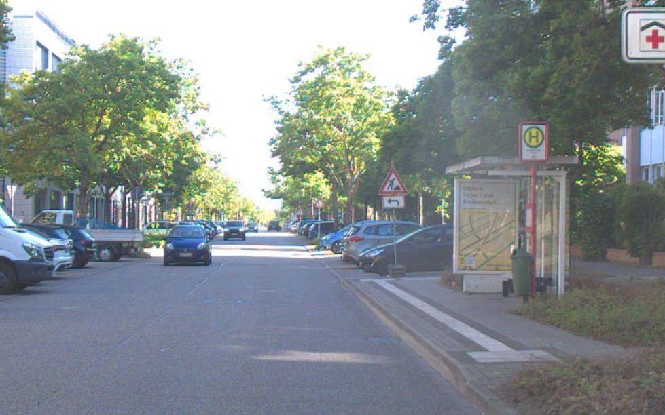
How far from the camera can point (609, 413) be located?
741 centimetres

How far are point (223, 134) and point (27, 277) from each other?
49.8 metres

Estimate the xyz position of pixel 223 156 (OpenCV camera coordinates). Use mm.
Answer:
(-7493, -3358, 74820)

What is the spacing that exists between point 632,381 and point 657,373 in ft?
0.64

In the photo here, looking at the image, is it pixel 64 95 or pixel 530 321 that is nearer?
pixel 530 321

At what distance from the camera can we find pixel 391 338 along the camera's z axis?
15900 millimetres

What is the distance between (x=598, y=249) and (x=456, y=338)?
28421mm

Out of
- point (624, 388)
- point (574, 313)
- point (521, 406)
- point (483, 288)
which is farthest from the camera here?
point (483, 288)

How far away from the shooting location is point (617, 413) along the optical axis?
24.4ft

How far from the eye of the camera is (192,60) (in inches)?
2907

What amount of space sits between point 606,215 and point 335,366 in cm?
3057

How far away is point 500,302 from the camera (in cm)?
1930

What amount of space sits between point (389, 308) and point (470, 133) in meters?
17.3

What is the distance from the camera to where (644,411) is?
7.28 meters

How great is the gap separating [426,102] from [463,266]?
852 inches

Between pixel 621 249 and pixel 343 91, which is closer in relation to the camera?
pixel 621 249

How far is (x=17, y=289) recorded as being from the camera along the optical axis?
25.0 meters

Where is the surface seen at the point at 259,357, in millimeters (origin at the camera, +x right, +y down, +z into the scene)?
(-875, 1705, 13073)

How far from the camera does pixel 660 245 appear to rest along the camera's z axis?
35746mm

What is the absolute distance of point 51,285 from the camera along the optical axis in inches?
1070

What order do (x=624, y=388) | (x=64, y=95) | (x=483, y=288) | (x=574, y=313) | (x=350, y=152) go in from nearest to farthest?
(x=624, y=388)
(x=574, y=313)
(x=483, y=288)
(x=64, y=95)
(x=350, y=152)

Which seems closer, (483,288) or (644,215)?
(483,288)

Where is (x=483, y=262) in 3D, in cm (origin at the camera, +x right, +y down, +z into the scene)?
(311, 108, 2260)
